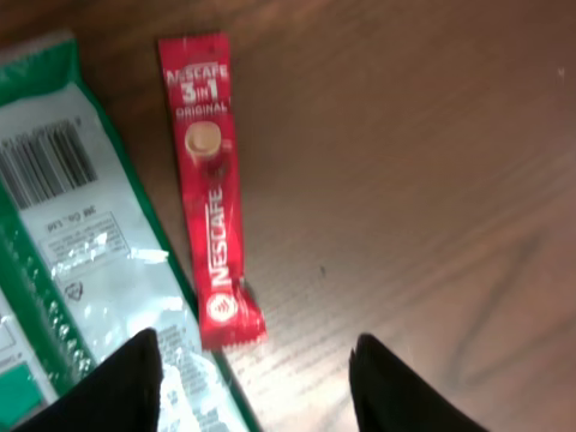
(1) How much distance separates the camera from the green packet? [centimeters]
Solution: 17.3
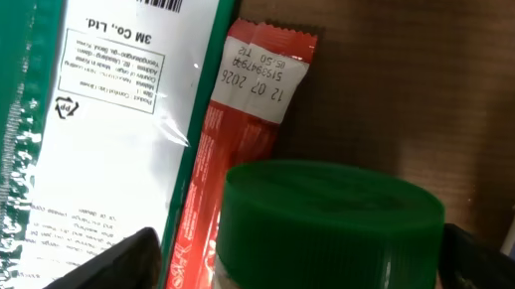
(2) How much distance separates the camera from the green lid? [centimeters]
Solution: 6.9
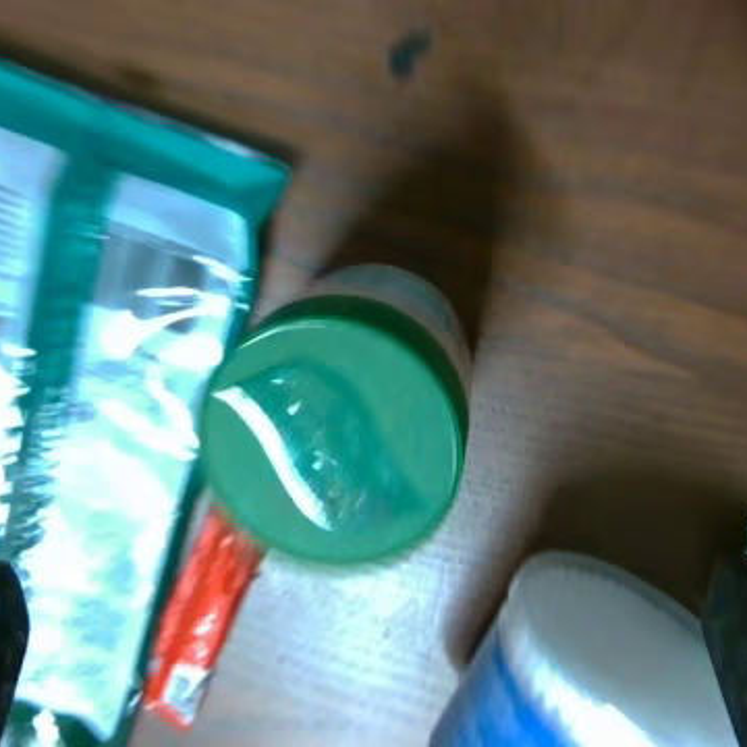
(3) How much distance separates the camera from the round green-lidded jar? [centimeters]
Solution: 15.0
